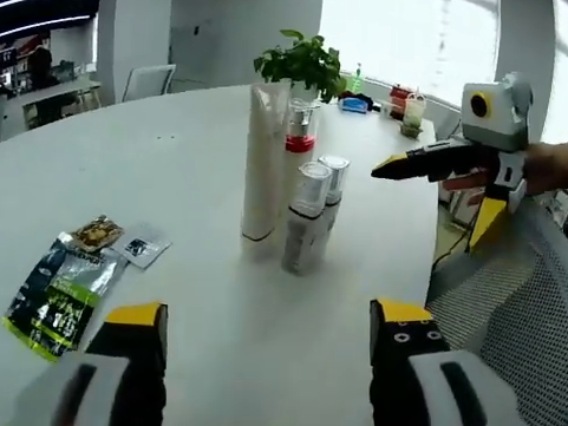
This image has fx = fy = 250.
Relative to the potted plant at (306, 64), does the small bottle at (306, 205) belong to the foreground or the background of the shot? The foreground
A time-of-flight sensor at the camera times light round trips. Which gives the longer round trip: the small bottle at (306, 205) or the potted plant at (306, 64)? The potted plant
